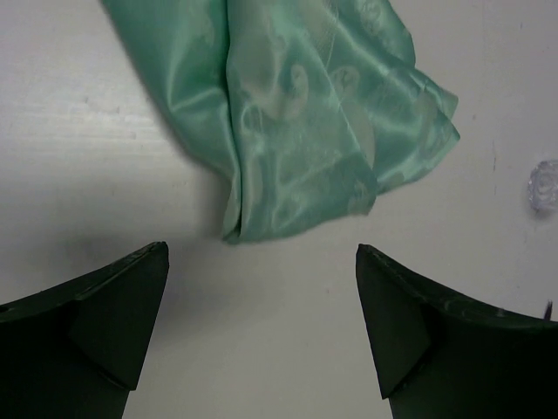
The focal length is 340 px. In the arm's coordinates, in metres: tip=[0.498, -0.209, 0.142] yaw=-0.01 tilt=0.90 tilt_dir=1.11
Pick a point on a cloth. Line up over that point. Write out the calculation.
Cloth: pixel (302, 99)
Where the gripper would land: (189, 221)
Offset right in the picture ≈ 0.067 m
Offset up in the picture ≈ 0.085 m
Picture right, in the arm's axes = (cos(yaw), sin(yaw)) = (cos(-0.01), sin(-0.01)) = (1.000, -0.010)
Picture up, in the arm's axes = (-sin(yaw), cos(yaw)) = (0.010, 1.000)
Move = offset right × picture right + offset up × picture up = 0.067 × (1.000, -0.010) + 0.085 × (0.010, 1.000) = (0.068, 0.084) m
New position = tip + move = (0.498, -0.209) + (0.068, 0.084) = (0.566, -0.125) m
Distance to move = √(0.068² + 0.084²) = 0.108 m
Lined up before the move (within 0.02 m)? 0.108 ≥ 0.02, so no
